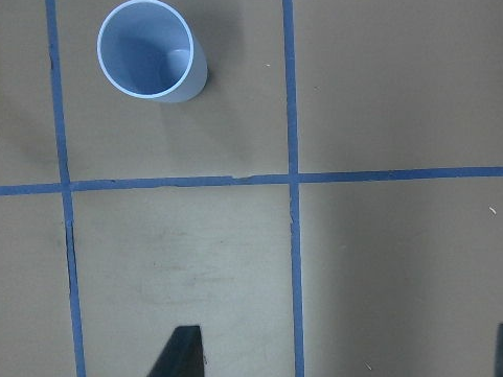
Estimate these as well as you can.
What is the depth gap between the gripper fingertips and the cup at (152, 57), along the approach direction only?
0.36 m ahead.
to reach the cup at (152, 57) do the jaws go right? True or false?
False.
